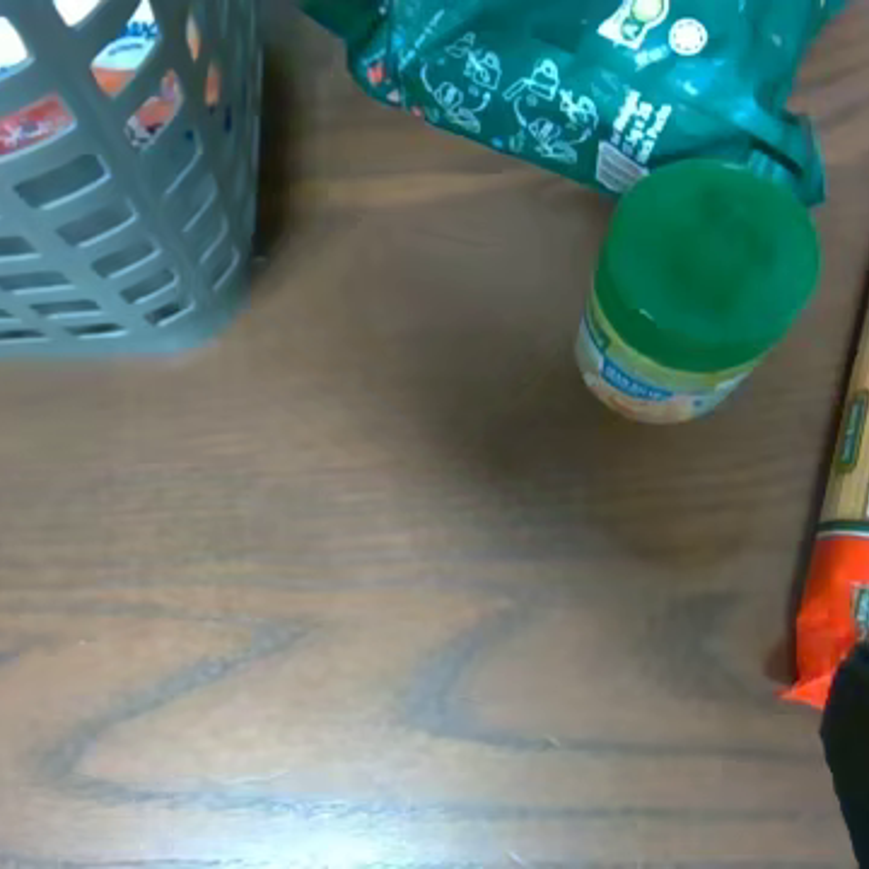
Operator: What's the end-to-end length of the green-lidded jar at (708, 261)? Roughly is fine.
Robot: 0.09 metres
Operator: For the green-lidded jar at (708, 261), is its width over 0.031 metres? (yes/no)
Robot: yes
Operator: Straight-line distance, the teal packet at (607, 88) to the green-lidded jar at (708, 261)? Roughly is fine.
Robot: 0.09 metres
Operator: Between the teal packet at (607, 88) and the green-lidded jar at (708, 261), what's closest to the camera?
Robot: the green-lidded jar
